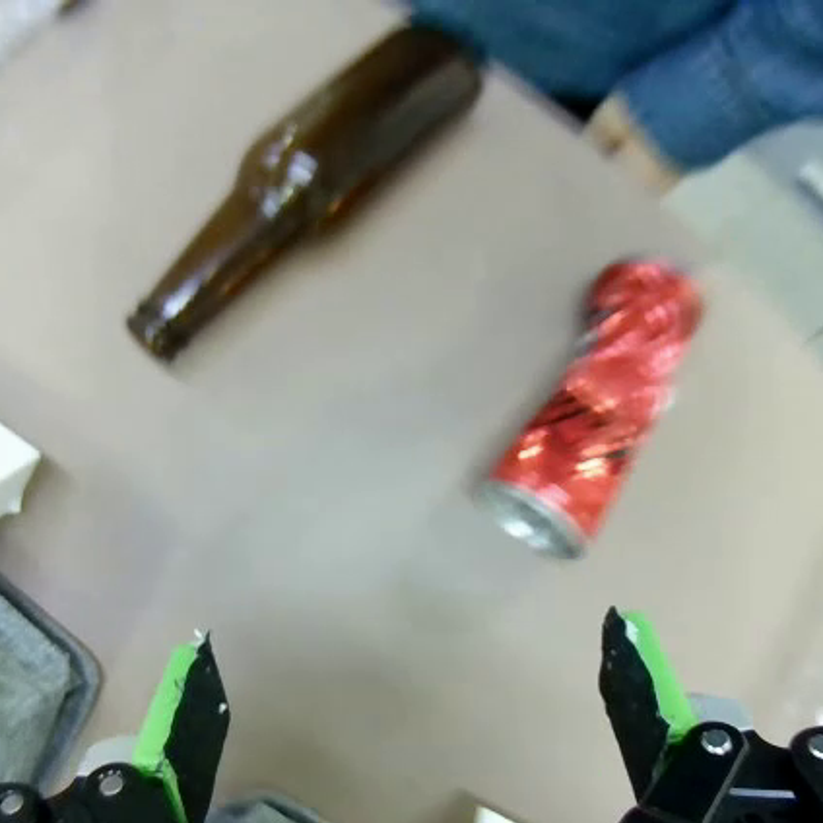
How much is the width of the red can? ~4.2cm
